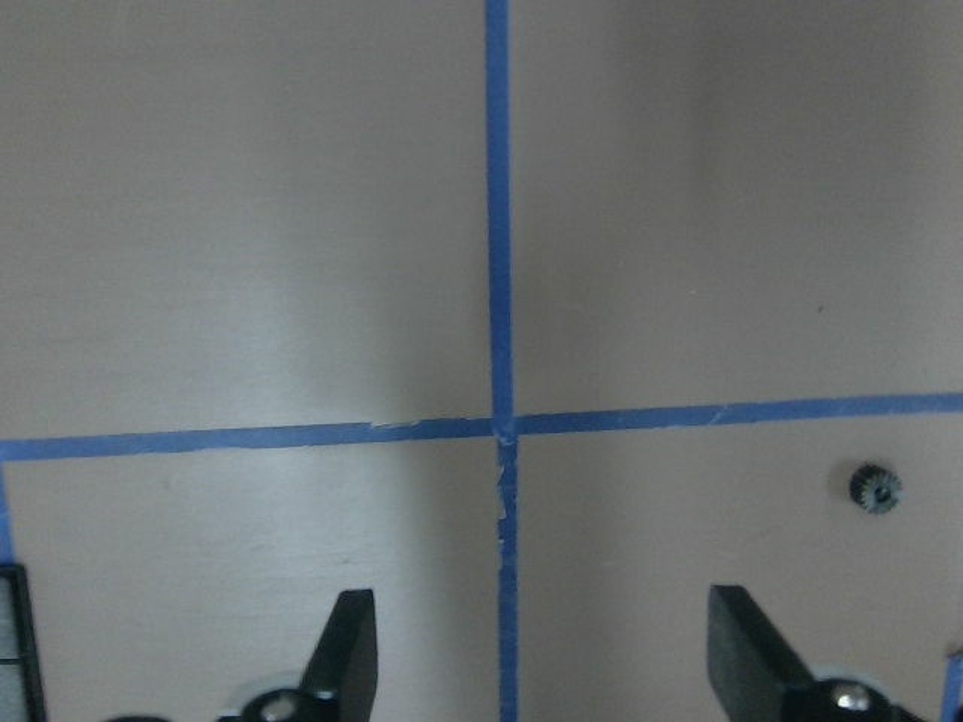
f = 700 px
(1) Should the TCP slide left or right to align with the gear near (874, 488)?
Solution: right
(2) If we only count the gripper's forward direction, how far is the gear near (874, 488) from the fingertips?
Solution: 16.3 cm
